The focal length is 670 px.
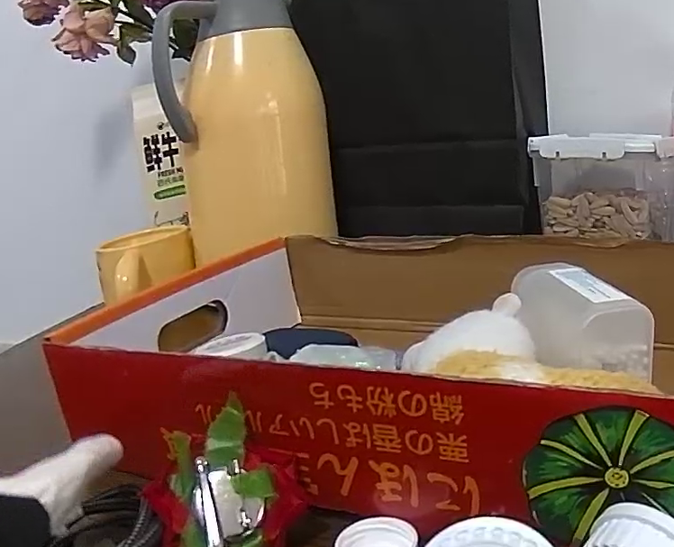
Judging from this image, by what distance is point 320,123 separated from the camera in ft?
1.995

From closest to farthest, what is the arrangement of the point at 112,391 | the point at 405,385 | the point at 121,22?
the point at 405,385
the point at 112,391
the point at 121,22

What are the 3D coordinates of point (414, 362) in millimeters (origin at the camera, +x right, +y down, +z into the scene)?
(32, 37, 278)

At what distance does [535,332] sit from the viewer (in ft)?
1.002

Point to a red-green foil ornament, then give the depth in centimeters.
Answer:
[228,514], 22.6 centimeters

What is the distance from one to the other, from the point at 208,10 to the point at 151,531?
47.6cm

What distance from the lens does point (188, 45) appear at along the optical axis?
2.416ft

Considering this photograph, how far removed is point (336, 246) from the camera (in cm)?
48.9

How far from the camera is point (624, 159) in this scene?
1.704 feet

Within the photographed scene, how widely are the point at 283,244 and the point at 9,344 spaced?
103.7 cm

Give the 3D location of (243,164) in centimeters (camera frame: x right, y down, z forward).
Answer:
(-8.3, -9.6, 57.8)

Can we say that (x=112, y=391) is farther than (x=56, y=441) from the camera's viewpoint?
No

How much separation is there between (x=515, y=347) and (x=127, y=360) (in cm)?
16.9

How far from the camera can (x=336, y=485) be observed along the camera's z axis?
0.805 ft

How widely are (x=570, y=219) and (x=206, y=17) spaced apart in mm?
376

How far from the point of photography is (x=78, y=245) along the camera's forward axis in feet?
3.608

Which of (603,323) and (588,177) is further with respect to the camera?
(588,177)

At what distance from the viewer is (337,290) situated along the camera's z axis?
0.498 m

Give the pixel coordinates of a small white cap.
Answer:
(377, 542)

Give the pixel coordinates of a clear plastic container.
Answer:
(579,311)
